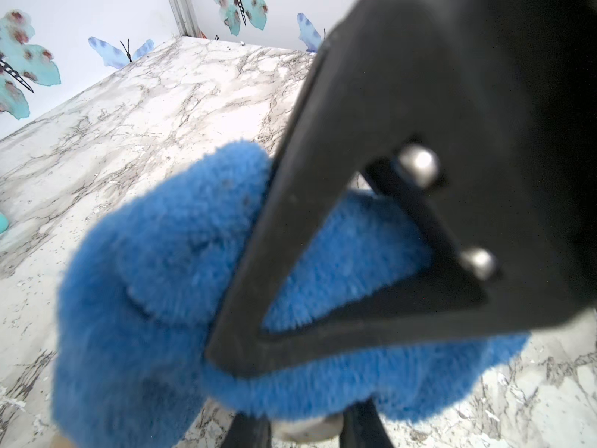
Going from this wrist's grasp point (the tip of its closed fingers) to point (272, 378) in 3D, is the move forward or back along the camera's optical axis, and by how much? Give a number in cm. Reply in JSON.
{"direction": "back", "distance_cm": 3.9}

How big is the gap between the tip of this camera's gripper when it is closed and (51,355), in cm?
21.0

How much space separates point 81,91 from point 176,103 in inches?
8.74

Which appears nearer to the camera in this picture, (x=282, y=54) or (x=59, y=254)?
(x=59, y=254)

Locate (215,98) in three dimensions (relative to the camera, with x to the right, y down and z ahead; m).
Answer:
(-0.132, -0.187, 0.402)

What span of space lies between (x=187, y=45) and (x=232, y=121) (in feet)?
1.028

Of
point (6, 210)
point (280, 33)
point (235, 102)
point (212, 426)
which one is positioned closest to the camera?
point (212, 426)

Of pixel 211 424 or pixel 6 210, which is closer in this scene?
pixel 211 424

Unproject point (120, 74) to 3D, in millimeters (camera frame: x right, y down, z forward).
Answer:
(-332, -261, 472)

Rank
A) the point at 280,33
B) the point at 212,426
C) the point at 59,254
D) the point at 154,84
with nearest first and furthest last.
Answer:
the point at 212,426 → the point at 59,254 → the point at 154,84 → the point at 280,33

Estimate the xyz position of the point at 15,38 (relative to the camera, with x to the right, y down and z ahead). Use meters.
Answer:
(-0.425, -0.261, 0.380)

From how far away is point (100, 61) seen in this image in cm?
48.0

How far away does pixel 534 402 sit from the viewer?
15.8cm

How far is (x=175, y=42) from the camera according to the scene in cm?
55.1

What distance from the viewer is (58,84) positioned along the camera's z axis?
43.3 cm

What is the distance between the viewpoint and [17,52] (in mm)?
384

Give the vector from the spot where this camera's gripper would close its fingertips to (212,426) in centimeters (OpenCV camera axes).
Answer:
(-5.4, 6.8, 6.2)

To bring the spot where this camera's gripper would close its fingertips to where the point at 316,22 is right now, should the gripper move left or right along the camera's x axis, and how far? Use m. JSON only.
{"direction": "right", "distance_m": 0.036}

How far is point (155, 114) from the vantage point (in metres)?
0.382

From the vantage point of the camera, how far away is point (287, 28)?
1.792ft

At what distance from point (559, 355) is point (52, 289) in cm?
40.1

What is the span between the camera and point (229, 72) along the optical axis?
0.452m

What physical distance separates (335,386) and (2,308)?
11.90 inches

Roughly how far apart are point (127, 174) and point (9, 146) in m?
0.206

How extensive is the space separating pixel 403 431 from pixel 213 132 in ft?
1.168

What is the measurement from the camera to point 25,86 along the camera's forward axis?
0.399 metres

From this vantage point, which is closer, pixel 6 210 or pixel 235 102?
pixel 6 210
